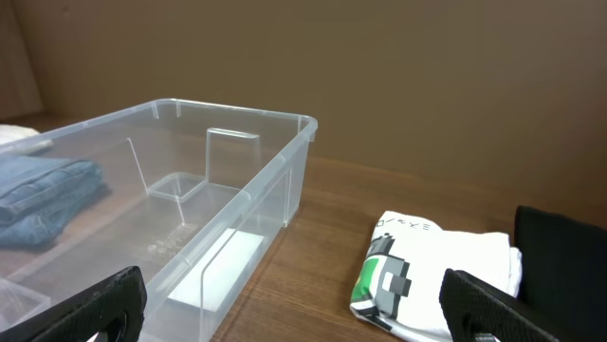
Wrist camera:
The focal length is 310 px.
Question: How far is the fingertip position from the container at <188, 208>?
Answer: roughly 394 millimetres

Question: The gripper needs to line up with the denim; what side-to-side move does that take?
Answer: left: 294 millimetres

Question: How far must the jaws travel forward to reach the level of the denim?
Answer: roughly 241 millimetres

